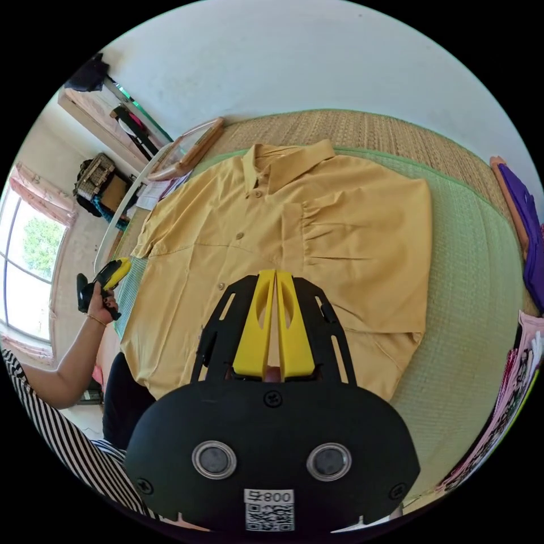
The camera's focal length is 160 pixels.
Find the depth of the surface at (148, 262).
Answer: Approx. 14.2 inches
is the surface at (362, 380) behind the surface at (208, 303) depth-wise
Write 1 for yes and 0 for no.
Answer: 0
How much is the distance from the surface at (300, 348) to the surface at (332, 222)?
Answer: Approx. 8.5 inches
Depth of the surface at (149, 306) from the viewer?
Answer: Approx. 13.1 inches
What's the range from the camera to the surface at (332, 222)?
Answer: Approx. 9.1 inches
